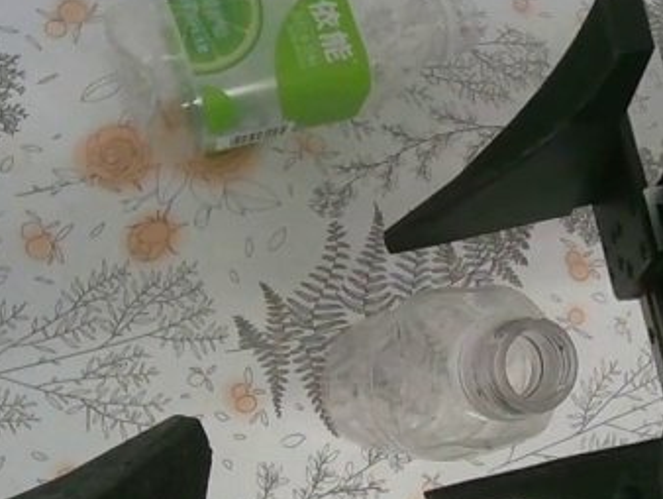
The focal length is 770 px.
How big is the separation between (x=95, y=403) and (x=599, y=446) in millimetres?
243

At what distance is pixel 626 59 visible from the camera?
0.656ft

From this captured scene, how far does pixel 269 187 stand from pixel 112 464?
10.12 inches

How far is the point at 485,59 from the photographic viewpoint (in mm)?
407

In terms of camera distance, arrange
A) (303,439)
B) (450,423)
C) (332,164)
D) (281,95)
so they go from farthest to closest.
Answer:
(332,164) > (303,439) > (281,95) > (450,423)

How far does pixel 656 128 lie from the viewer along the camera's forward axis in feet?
1.379

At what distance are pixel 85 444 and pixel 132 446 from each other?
21.8 cm

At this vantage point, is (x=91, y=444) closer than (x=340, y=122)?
Yes

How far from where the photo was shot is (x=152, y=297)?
0.349 meters

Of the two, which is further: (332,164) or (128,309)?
(332,164)

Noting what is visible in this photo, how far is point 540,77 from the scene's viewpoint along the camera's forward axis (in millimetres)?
412

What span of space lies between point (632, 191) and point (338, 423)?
0.179 metres

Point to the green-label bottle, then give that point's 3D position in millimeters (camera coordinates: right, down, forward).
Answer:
(275,52), at (-21, -78, 323)

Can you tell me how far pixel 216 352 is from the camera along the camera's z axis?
349 millimetres

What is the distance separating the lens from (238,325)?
35.3cm

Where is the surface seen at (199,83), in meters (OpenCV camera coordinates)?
(-0.050, -0.063, 0.315)

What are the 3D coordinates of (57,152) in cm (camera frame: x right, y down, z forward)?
(-11.7, -4.1, 35.5)

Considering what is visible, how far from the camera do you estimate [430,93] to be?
39.6 centimetres
